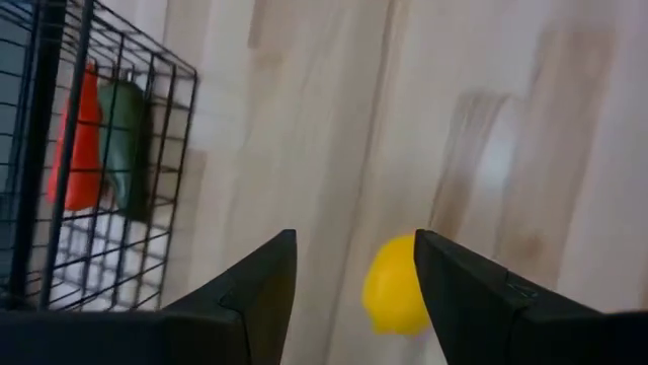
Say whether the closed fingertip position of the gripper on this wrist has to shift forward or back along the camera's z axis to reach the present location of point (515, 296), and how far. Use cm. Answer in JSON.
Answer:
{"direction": "back", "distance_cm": 4.7}

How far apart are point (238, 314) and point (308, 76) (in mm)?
235

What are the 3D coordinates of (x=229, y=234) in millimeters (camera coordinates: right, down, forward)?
(-85, 43, 285)

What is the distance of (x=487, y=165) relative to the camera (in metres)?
0.226

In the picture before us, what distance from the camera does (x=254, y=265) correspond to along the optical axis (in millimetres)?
78

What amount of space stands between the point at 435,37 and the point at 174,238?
278mm

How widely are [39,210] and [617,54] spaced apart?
0.527 metres

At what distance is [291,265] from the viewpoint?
0.093 metres

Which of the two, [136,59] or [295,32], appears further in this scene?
[136,59]

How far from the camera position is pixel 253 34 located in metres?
0.279

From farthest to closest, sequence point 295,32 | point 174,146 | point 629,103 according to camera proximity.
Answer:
point 174,146, point 295,32, point 629,103

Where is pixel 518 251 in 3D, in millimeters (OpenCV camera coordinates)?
(130, 45, 220)

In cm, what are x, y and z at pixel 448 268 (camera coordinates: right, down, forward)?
(3.0, 2.0, 8.1)

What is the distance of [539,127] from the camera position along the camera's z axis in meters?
0.216

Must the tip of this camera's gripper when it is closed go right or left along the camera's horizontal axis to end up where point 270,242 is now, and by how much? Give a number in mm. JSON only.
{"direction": "left", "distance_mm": 26}

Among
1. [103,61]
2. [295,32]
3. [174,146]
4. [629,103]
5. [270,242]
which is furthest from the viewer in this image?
[103,61]

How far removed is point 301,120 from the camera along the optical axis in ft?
0.873

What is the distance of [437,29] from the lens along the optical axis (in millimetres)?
235

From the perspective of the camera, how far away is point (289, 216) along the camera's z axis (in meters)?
0.269

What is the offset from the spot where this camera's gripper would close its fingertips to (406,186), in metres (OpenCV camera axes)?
(0.048, -0.019, 0.132)

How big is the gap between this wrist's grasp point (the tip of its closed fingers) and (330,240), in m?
0.151

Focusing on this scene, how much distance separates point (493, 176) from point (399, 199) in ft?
0.216

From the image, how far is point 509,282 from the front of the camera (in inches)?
2.71

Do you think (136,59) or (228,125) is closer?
(228,125)

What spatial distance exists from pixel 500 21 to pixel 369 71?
95 millimetres

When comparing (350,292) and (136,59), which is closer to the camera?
(350,292)

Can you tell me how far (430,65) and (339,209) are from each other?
126mm
